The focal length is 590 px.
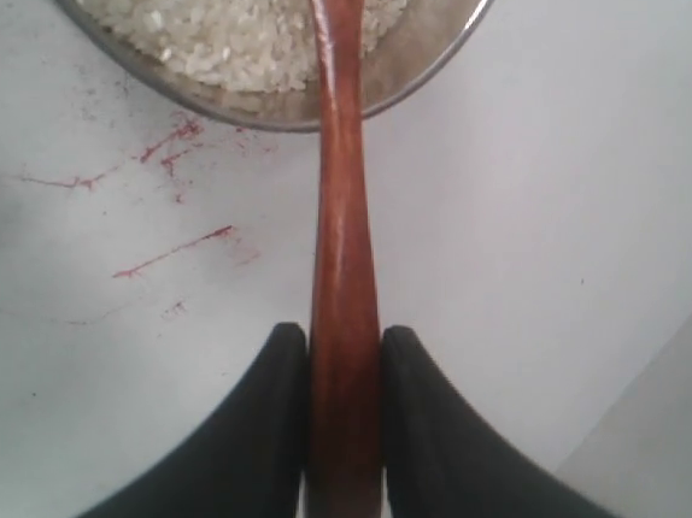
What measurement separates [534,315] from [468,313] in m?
0.065

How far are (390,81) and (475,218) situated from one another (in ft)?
0.498

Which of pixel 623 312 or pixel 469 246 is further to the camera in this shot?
pixel 623 312

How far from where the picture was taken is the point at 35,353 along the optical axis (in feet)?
0.634

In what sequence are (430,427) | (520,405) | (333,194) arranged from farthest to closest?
(520,405) → (333,194) → (430,427)

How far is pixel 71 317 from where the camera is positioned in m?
0.196

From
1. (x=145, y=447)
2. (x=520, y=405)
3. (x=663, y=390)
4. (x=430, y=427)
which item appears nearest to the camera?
(x=430, y=427)

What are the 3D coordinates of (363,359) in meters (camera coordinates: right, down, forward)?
(0.003, 0.018, 0.107)

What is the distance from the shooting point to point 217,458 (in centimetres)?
7.3

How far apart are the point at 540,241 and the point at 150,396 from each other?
0.231 metres

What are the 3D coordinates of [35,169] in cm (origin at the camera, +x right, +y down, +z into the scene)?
(-9.0, -2.6, 17.4)

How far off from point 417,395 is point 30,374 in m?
0.154

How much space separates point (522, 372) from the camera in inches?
15.12

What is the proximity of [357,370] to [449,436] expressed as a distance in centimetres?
2.8

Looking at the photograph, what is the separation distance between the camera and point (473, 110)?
0.276 meters

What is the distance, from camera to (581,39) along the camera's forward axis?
307mm

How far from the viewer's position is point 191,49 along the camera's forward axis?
142 millimetres

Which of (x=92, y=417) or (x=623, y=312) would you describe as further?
(x=623, y=312)

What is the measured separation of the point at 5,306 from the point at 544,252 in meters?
0.280

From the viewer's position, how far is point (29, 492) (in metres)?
0.209

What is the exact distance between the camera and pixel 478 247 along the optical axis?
314mm

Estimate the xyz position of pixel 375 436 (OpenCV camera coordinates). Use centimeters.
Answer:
(0.4, 2.5, 8.5)

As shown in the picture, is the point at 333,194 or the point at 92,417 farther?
the point at 92,417
